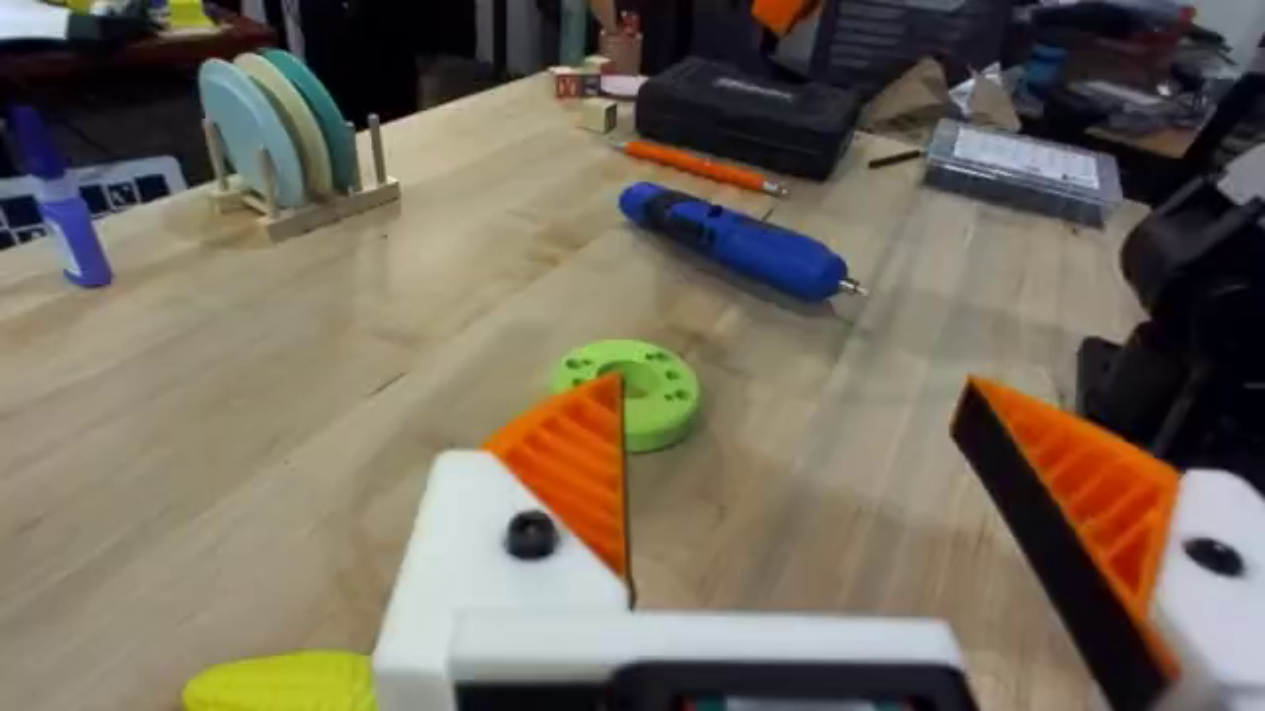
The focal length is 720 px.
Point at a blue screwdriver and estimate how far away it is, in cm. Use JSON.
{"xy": [761, 249], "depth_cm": 55.6}
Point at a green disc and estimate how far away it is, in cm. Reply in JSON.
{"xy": [661, 384], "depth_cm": 43.1}
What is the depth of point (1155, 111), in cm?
134.6
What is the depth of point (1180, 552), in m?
0.143
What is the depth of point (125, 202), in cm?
136.4
